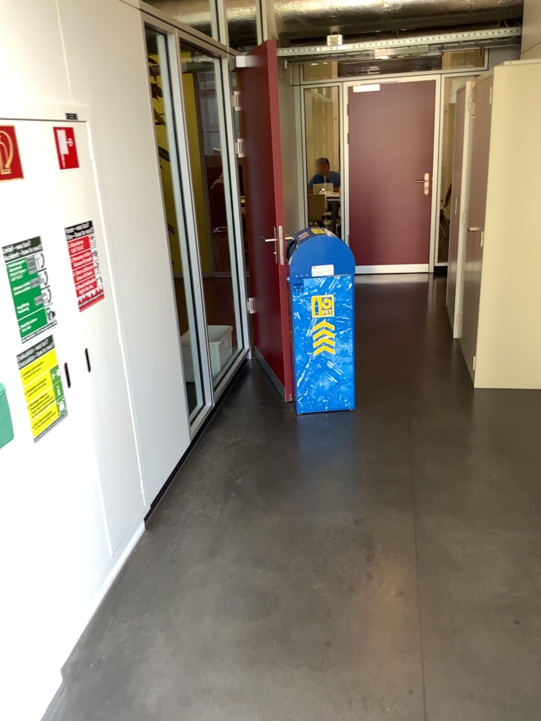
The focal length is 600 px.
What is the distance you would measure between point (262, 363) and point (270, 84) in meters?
1.89

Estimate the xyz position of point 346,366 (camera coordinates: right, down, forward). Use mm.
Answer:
(465, 82, 3594)

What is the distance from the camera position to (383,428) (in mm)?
3422

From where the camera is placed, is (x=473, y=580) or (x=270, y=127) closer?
(x=473, y=580)

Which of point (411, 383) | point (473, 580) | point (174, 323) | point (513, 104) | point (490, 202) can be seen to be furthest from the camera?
point (411, 383)

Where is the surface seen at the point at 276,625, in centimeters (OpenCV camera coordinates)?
(2, 94, 206)

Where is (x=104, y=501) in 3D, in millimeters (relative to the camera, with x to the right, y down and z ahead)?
(-619, 558, 2240)

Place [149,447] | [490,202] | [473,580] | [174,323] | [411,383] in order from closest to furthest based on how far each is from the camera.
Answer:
[473,580] → [149,447] → [174,323] → [490,202] → [411,383]

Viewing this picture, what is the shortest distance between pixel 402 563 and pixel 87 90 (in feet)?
6.89

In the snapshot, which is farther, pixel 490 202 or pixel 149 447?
pixel 490 202

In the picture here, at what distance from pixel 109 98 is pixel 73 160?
0.47 m

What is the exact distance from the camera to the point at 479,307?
3758 mm

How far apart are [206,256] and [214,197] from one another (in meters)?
0.42

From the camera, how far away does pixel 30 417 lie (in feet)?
5.69

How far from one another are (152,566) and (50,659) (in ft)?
1.98

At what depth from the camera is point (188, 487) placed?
2.94m

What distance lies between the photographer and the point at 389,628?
202 centimetres

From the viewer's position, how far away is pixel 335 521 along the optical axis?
8.57 feet

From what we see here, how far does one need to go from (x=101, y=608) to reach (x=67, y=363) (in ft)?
3.06

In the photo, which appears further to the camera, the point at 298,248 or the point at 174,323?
the point at 298,248

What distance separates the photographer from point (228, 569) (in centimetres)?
236

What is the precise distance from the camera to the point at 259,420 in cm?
363

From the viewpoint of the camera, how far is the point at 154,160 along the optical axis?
2754 millimetres
